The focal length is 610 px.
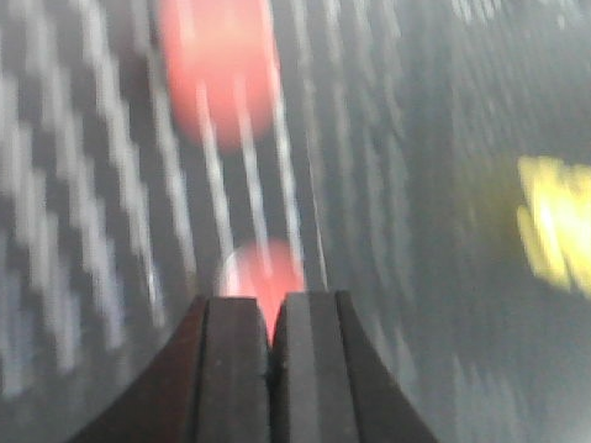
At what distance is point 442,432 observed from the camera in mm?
373

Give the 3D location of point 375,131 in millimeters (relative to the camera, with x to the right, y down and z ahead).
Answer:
(37, -41, 278)

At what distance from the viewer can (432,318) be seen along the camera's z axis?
0.34 m

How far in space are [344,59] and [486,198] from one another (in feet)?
0.45

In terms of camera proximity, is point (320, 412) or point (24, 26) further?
point (24, 26)

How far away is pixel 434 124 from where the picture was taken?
0.30m

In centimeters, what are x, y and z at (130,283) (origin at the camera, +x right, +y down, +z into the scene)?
(-6.0, 2.2, 21.9)

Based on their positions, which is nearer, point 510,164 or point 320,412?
point 320,412

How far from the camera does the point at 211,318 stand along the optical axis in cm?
10.3

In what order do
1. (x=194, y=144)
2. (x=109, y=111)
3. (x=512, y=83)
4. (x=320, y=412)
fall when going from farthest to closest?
(x=512, y=83), (x=194, y=144), (x=109, y=111), (x=320, y=412)

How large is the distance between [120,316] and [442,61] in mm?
191

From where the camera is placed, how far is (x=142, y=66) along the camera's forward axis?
0.666 ft

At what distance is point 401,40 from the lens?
0.27 m

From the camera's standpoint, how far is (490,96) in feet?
1.07

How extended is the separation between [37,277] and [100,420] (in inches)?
5.36

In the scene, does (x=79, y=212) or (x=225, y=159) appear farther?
(x=225, y=159)

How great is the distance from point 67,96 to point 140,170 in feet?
0.12

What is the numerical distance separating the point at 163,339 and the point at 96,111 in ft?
0.30

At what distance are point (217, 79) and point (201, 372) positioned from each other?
13.0 cm

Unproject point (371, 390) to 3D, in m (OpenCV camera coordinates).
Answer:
(0.011, 0.023, 0.087)

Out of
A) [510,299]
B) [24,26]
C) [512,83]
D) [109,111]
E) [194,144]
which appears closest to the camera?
[24,26]

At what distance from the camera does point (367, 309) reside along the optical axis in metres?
0.30

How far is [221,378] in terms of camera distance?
3.48 inches
